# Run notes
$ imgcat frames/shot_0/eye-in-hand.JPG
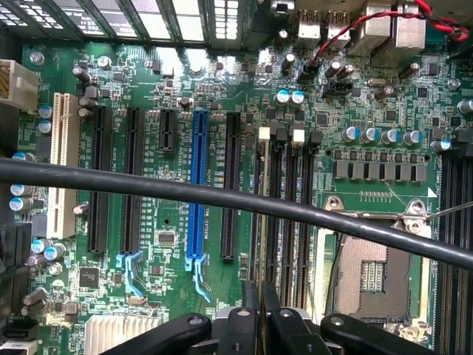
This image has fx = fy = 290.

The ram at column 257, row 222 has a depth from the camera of 188mm.
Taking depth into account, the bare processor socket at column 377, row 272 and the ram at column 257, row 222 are 86mm apart.
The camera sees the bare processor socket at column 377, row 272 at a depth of 190mm.
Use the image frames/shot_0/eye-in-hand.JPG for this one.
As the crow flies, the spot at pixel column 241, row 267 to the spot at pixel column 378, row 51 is 161mm.
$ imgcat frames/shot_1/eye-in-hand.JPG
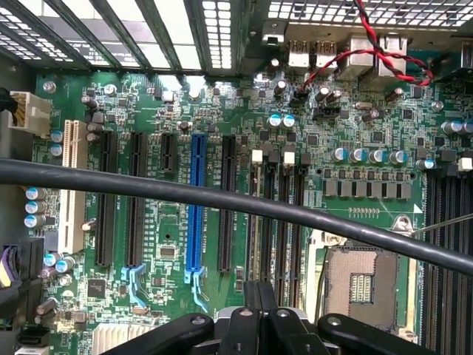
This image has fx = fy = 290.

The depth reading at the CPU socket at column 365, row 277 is 201mm.
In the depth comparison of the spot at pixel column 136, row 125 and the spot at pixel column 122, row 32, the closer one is the spot at pixel column 122, row 32.
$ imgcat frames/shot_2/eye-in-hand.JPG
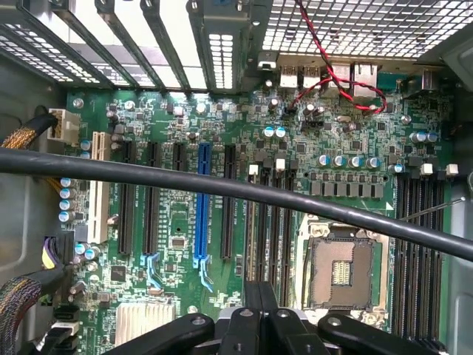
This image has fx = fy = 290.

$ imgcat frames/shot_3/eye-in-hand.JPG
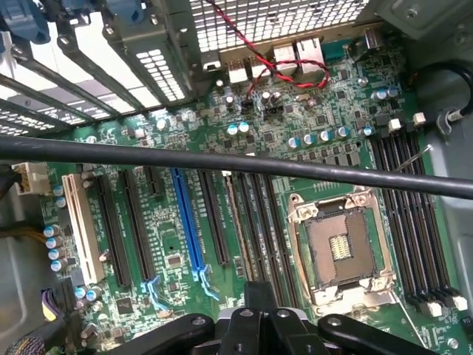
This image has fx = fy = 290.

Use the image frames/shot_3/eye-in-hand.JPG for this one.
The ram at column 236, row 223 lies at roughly 237mm from the camera.
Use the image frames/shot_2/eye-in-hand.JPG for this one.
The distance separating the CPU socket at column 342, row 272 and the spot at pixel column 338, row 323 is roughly 154mm.
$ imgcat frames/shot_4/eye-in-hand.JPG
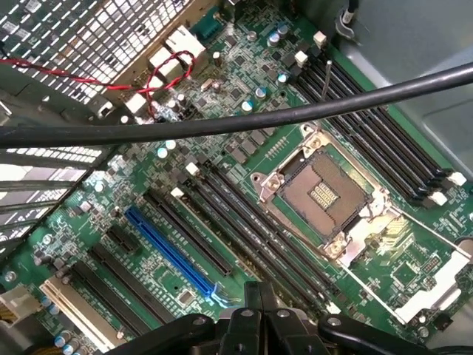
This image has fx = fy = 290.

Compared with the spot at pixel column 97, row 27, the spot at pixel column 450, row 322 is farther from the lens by 81mm.
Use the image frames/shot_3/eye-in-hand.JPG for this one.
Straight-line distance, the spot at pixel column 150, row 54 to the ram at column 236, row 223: 141mm.
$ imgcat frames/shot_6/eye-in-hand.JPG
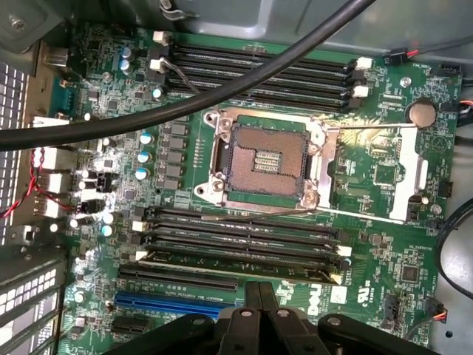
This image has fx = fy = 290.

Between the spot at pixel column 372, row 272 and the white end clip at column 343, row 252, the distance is 39mm.
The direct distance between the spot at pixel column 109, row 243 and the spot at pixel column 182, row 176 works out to 77mm.
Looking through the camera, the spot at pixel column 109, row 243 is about 224mm away.
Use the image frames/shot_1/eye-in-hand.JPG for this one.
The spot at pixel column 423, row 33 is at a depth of 171mm.
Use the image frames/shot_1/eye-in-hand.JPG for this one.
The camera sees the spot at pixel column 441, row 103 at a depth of 202mm.
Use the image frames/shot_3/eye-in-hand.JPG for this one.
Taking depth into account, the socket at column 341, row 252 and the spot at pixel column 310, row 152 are 86mm apart.
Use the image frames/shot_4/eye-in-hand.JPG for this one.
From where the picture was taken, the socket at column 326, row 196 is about 231mm away.
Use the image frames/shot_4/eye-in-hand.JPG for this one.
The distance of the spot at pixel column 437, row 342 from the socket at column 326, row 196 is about 148mm.
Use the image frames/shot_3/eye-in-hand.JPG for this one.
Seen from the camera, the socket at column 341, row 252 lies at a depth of 240mm.
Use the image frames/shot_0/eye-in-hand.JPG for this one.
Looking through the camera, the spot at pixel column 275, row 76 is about 189mm away.
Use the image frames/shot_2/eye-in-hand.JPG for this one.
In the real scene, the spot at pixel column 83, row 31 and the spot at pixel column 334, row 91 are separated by 172mm, point to point.
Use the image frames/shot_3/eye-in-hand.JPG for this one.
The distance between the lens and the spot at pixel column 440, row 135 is 233mm.
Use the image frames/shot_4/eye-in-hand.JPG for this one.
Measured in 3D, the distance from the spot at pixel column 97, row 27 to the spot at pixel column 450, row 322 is 320mm.
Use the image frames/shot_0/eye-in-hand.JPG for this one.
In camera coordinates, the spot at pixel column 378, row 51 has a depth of 179mm.
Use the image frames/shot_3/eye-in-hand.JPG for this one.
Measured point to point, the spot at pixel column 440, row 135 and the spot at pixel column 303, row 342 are 225mm apart.
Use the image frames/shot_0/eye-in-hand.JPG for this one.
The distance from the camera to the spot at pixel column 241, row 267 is 188mm.
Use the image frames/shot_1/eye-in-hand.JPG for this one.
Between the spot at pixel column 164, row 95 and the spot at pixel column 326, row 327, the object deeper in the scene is the spot at pixel column 164, row 95.
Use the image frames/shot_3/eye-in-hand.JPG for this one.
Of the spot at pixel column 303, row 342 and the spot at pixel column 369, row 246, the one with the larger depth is the spot at pixel column 369, row 246.
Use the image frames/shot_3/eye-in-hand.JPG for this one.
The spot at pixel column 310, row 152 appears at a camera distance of 240mm.
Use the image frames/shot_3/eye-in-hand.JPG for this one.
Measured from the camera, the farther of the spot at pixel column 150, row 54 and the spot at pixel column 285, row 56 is the spot at pixel column 285, row 56.
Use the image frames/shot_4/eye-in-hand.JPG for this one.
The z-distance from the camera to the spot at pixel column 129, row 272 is 230mm.
